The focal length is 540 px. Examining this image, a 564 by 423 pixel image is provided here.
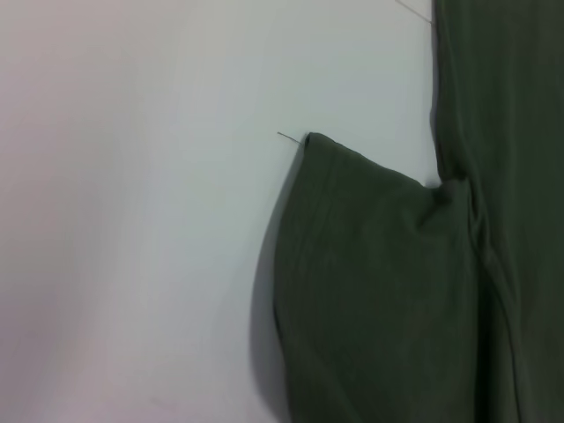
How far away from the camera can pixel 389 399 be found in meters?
0.222

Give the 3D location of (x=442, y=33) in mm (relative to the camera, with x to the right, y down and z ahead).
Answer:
(106, -115, 344)

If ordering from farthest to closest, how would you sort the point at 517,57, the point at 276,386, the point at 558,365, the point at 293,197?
the point at 517,57
the point at 558,365
the point at 293,197
the point at 276,386

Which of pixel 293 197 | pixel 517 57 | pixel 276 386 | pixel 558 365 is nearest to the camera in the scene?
pixel 276 386

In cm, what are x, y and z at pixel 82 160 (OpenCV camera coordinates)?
(-6.9, -1.9, 19.4)

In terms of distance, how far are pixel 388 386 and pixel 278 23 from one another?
18.1 cm

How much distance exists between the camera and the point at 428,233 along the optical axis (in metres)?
0.267

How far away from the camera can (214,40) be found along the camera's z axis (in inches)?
9.73

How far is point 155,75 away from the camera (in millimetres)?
223

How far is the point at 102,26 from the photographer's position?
0.219 m

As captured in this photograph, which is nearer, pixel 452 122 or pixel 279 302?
pixel 279 302

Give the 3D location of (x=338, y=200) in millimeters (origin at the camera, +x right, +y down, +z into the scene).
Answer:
(29, -7, 247)

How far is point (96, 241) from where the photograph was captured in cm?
18.5

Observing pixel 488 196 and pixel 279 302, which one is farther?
pixel 488 196

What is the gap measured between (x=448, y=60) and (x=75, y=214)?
251 mm

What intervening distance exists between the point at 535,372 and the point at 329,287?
12.3cm

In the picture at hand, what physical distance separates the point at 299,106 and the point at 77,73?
0.101 m

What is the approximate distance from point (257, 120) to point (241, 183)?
35 millimetres

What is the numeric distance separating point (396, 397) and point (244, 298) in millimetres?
78

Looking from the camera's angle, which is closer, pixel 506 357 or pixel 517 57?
pixel 506 357

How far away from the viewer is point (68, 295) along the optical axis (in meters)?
0.174

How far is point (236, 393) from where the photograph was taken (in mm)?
190

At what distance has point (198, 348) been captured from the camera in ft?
0.621
